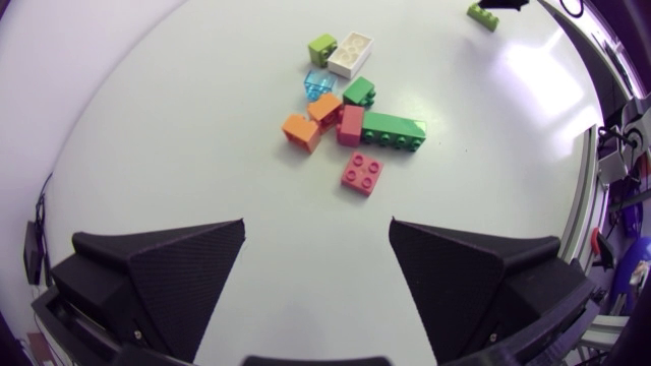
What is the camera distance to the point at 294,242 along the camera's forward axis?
0.713ft

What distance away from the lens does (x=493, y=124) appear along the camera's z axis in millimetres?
226

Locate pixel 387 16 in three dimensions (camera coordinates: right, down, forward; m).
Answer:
(0.113, -0.233, 0.295)

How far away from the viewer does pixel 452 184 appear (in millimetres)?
214

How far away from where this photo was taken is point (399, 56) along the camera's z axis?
26.8 cm

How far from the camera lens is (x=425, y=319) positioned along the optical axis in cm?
7.1

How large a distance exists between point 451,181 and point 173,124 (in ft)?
1.178

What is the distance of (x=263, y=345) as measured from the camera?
186 millimetres

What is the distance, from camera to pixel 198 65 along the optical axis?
0.310 metres

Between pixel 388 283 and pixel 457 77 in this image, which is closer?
pixel 388 283

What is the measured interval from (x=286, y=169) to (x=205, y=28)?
12.84 inches

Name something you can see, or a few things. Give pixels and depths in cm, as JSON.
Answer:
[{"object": "red square four-stud brick", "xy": [362, 172], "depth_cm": 21.0}]

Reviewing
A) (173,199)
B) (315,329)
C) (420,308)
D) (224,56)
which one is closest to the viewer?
(420,308)

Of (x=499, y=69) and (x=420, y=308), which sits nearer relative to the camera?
(x=420, y=308)

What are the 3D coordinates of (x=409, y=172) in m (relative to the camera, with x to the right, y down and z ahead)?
(0.097, 0.007, 0.224)

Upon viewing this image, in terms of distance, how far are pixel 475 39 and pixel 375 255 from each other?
36.5 centimetres

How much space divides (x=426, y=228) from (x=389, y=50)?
10.50 inches

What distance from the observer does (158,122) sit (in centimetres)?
28.7
